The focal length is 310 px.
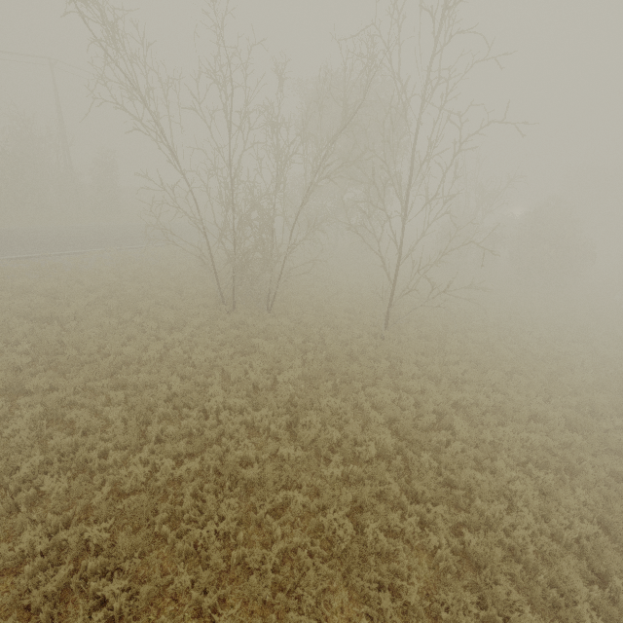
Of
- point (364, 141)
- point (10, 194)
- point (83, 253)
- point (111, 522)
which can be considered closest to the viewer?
point (111, 522)

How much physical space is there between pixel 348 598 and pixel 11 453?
802cm

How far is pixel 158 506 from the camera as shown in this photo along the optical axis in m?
6.68

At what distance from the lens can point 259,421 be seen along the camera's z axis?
31.2 ft

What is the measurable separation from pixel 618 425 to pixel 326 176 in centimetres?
1407

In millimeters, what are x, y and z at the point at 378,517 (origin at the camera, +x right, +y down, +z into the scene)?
(1525, 4709, 7125)

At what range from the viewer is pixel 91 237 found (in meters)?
22.8

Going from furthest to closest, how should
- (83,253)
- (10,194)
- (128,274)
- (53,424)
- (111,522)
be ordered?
1. (10,194)
2. (83,253)
3. (128,274)
4. (53,424)
5. (111,522)

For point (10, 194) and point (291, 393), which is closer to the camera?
point (291, 393)

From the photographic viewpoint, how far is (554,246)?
24.7 m

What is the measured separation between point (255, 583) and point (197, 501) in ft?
6.61

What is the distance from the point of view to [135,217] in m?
31.1

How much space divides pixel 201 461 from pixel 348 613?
4439 mm

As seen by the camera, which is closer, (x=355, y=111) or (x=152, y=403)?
(x=152, y=403)

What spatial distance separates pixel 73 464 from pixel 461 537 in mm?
8916

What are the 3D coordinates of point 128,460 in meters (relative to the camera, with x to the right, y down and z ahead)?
(-4.56, 3.73, 7.79)

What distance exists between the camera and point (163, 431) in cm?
870

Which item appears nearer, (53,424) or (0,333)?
(53,424)

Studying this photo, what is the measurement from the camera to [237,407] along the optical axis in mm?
9617

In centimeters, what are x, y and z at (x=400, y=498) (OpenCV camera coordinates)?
(220, 462, 768)

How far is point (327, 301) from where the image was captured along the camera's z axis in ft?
60.9

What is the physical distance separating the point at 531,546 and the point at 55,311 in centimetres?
1735
